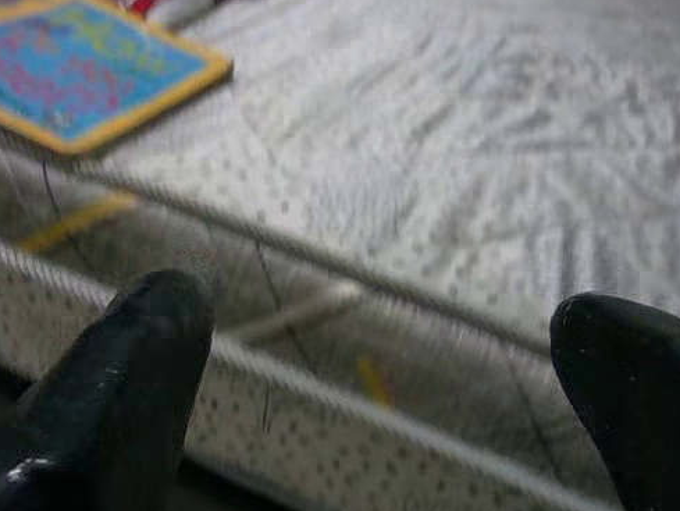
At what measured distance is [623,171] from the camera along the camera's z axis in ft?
1.545

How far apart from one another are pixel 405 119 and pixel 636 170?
0.662ft

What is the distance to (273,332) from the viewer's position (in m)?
0.327

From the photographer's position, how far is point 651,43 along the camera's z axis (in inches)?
31.59

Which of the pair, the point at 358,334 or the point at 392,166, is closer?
the point at 358,334

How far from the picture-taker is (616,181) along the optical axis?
45.5cm

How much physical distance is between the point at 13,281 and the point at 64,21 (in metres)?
0.214

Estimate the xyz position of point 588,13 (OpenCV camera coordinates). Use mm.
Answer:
(384, -374, 873)

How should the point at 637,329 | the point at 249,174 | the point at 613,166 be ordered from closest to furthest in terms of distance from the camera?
the point at 637,329 → the point at 249,174 → the point at 613,166

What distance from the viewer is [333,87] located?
498mm

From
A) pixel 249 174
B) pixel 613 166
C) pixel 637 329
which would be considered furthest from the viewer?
pixel 613 166

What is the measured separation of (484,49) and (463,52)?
37mm

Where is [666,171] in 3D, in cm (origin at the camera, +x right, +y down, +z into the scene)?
(28.4, -7.3, 48.6)

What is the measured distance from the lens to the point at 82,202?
0.342 m

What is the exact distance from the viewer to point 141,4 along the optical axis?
51.4 centimetres

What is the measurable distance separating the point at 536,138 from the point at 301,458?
0.330m

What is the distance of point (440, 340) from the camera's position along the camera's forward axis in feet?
0.995

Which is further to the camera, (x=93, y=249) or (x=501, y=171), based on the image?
(x=501, y=171)

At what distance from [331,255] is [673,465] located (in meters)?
0.262

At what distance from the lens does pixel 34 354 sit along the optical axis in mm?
424

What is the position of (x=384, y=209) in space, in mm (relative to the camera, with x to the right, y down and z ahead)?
(29, -30, 369)

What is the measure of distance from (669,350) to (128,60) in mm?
448

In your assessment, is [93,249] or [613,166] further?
[613,166]
